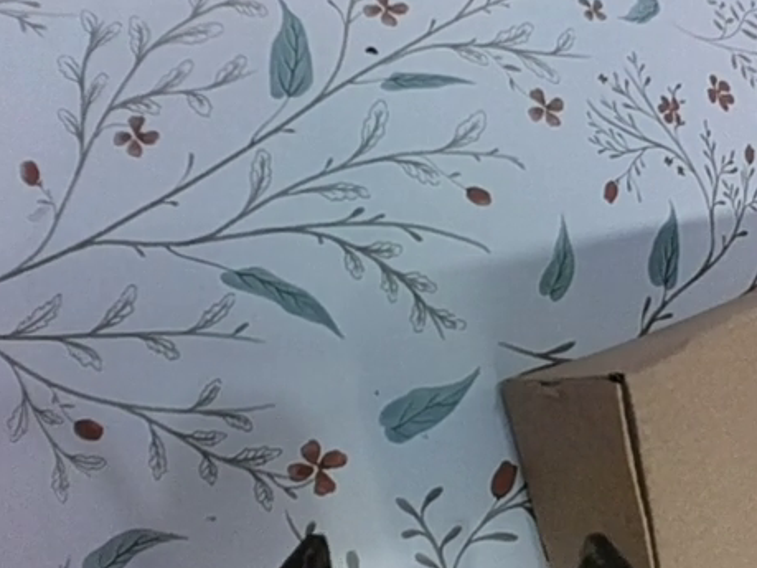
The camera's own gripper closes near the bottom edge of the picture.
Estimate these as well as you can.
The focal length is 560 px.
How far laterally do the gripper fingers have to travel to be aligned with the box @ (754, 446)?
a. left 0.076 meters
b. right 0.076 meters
b
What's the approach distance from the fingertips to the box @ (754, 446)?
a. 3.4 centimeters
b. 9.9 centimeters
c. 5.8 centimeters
a
